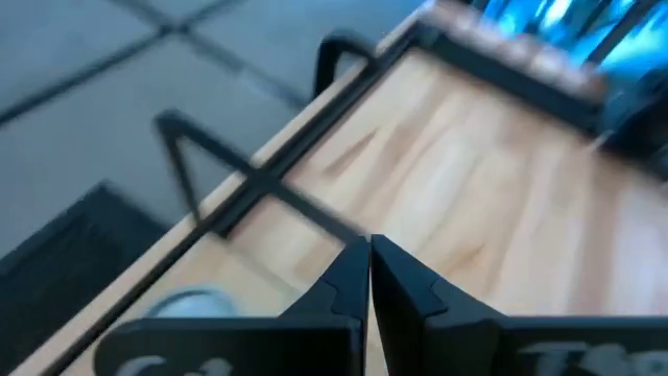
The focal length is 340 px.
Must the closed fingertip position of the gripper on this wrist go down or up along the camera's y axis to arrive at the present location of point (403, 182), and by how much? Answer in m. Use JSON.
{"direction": "up", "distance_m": 0.030}

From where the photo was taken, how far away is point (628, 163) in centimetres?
45.4

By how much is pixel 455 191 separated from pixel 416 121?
0.110 m

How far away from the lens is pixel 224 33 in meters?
1.810

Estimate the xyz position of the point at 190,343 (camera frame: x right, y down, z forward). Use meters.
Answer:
(-0.016, 0.016, 0.036)

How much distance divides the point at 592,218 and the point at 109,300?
509 mm

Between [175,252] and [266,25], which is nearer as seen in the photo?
[175,252]

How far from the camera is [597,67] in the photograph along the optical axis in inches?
21.46

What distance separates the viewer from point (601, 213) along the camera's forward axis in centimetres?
40.2

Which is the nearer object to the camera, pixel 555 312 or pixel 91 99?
pixel 555 312

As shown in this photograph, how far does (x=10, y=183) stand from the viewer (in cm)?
120.1

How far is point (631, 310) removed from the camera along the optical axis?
1.118ft

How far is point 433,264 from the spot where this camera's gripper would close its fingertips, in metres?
0.250

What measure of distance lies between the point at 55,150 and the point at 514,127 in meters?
1.572

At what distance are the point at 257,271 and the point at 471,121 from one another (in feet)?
1.136

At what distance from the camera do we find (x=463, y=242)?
356 mm

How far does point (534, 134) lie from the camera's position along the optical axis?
0.460 m

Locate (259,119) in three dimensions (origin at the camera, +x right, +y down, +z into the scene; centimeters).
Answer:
(-34.8, -32.2, 151.2)

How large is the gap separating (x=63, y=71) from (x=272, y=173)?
5.700ft

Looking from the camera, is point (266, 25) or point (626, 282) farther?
point (266, 25)

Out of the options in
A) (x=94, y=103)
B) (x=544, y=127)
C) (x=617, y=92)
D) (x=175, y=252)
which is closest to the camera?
(x=175, y=252)

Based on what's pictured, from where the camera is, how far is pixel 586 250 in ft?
1.220

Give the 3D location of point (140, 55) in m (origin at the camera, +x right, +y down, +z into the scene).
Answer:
(-0.958, -0.661, 1.630)

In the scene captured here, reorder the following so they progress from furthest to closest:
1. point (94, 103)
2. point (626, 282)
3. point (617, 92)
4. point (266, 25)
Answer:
point (266, 25) > point (94, 103) > point (617, 92) > point (626, 282)

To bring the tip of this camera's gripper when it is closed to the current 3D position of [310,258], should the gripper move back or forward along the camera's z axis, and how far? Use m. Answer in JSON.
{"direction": "forward", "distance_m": 0.215}

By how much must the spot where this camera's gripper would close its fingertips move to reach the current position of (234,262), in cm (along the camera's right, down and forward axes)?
(-9.2, 3.7, 15.8)

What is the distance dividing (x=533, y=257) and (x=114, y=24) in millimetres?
2149
